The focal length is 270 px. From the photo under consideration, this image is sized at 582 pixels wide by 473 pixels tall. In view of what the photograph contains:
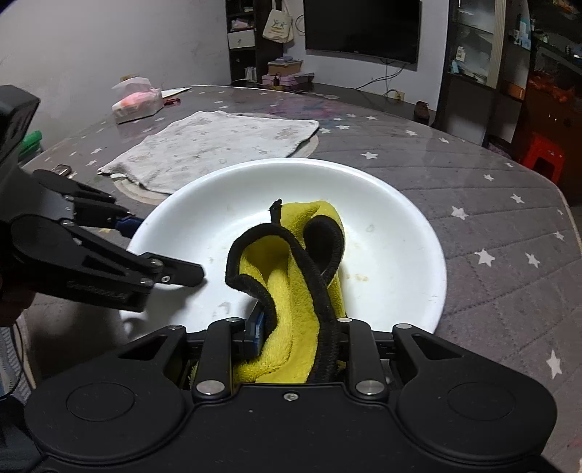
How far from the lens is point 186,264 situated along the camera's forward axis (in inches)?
7.12

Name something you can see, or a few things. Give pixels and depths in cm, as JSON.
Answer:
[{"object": "tissue pack", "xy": [136, 104], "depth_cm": 53.8}, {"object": "bowl", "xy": [400, 232], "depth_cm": 20.1}]

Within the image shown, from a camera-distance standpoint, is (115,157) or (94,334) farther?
(115,157)

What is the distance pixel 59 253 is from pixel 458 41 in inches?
80.10

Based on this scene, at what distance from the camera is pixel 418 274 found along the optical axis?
0.166 meters

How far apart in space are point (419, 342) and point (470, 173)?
36.5cm

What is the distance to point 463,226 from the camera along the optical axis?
0.249 m

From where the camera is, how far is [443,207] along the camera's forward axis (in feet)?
0.894

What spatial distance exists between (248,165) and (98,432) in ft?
0.810

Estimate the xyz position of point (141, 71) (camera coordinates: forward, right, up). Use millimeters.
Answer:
(1658, -1214, 1350)

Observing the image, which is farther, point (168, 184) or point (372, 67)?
point (372, 67)

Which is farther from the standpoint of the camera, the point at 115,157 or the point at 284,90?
the point at 284,90

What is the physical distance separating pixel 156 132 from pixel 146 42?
1.952m

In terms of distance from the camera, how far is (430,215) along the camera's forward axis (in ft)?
0.857

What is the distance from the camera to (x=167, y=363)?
6.4 cm

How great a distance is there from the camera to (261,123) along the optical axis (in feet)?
1.517

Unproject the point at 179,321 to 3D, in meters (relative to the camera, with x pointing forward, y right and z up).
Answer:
(0.170, -0.077, -0.058)

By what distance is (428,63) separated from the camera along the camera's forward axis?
161.1 centimetres
